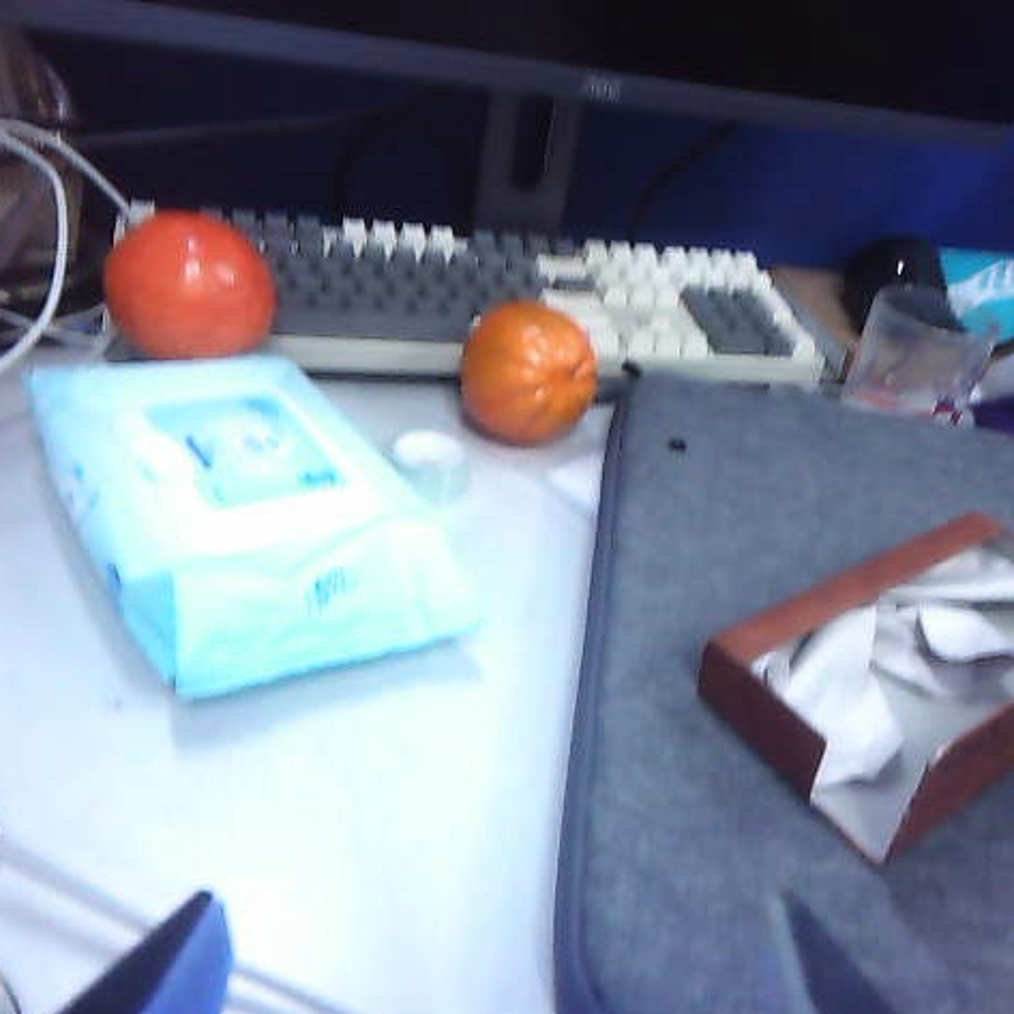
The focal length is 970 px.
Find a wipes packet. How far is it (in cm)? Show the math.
Position in the image: (239, 517)
Opposite edges: (82, 543), (395, 470)
Apparent size = sqrt((395 - 82)^2 + (543 - 470)^2) = 321 px
Physical size ≈ 12.4 cm
Depth = focal length * physical size / apparent size = 970 * 12.4 / 321 = 37.5 cm
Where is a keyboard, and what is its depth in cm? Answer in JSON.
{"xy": [438, 288], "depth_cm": 60.0}
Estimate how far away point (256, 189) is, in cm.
65.9
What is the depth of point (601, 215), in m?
0.74
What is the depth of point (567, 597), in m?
0.44
